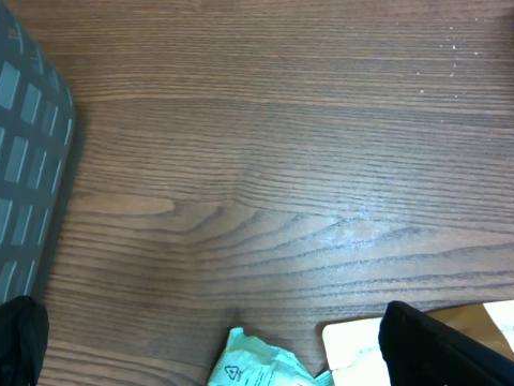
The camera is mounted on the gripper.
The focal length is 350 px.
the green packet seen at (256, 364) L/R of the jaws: Right.
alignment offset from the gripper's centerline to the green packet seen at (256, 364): Right 0.031m and down 0.133m.
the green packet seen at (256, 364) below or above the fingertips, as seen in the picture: Below.
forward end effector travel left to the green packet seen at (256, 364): 0.088m.
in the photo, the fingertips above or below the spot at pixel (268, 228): Below.
